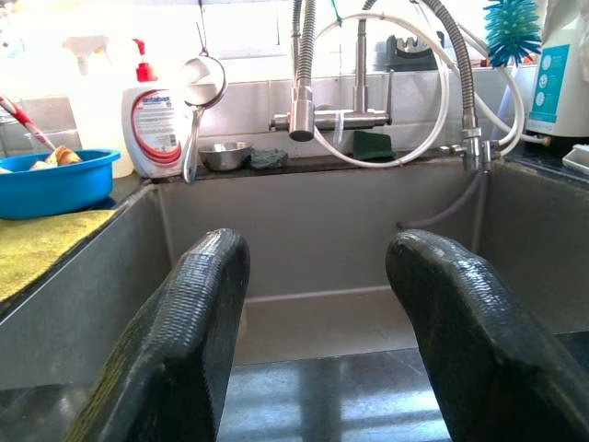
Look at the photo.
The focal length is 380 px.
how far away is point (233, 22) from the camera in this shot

Around 24.2 inches.

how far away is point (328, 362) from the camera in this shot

Around 6.1 inches.

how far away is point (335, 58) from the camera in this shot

Around 22.5 inches.

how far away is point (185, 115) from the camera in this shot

Around 21.5 inches.

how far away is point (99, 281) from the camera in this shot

Around 13.9 inches.

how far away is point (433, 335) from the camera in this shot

Around 3.1 inches.

